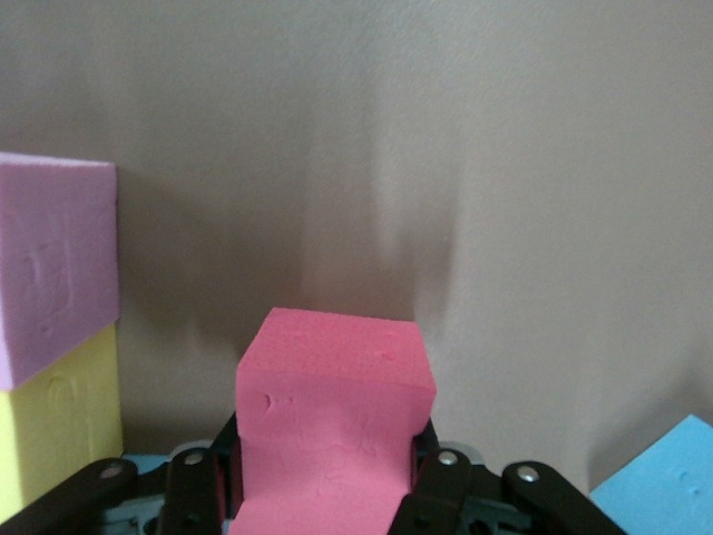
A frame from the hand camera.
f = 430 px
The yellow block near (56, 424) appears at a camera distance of 0.143 m.
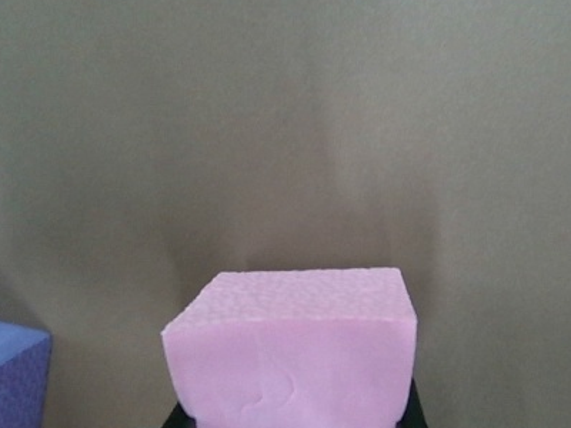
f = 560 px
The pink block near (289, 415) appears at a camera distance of 0.130 m.
